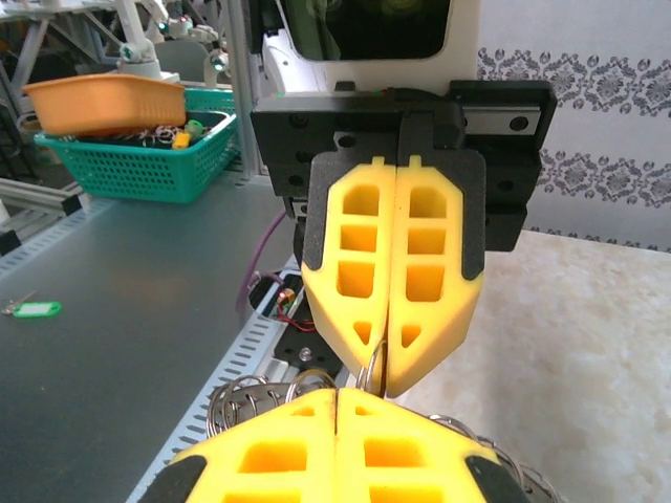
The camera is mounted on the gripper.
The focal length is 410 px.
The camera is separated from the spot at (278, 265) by 0.557 meters.
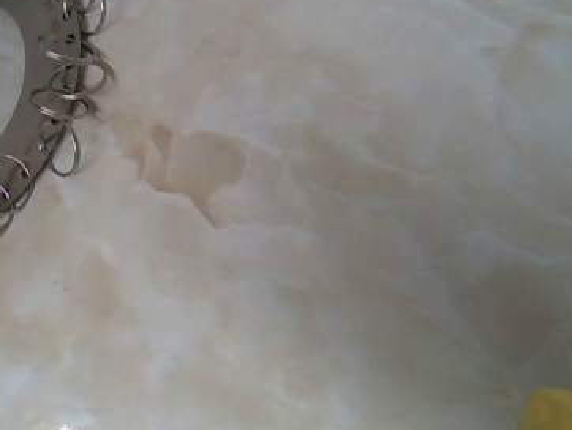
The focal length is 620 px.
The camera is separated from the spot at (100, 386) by 0.197 meters.
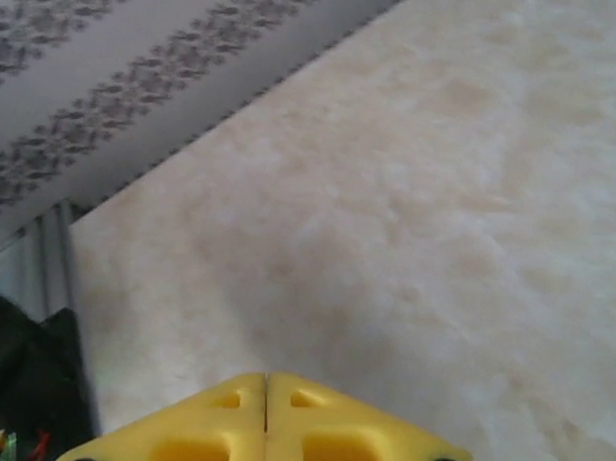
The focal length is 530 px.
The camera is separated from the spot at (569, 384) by 0.323 meters.
